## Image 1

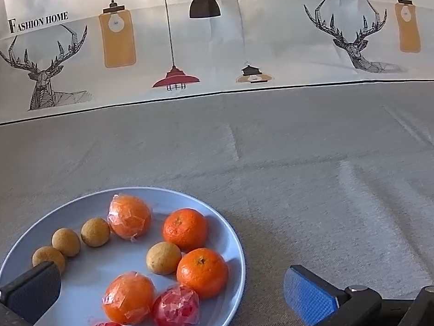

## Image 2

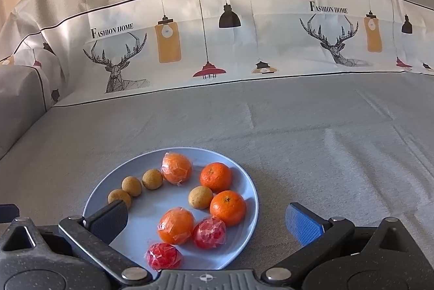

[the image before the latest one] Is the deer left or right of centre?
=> left
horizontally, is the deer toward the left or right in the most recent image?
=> left
